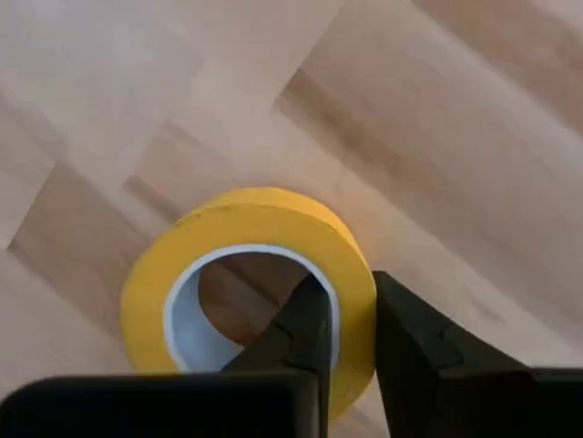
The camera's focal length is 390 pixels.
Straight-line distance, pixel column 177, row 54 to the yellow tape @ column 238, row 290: 7.1 centimetres.
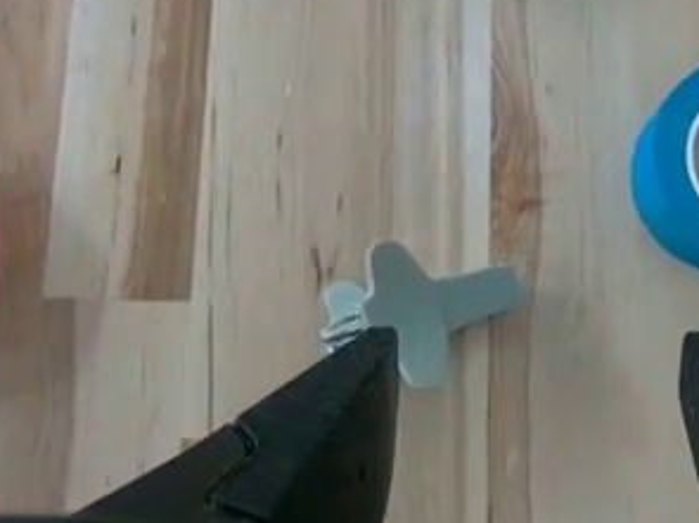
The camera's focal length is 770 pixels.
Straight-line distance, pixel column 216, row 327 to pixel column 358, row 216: 5.4 centimetres.
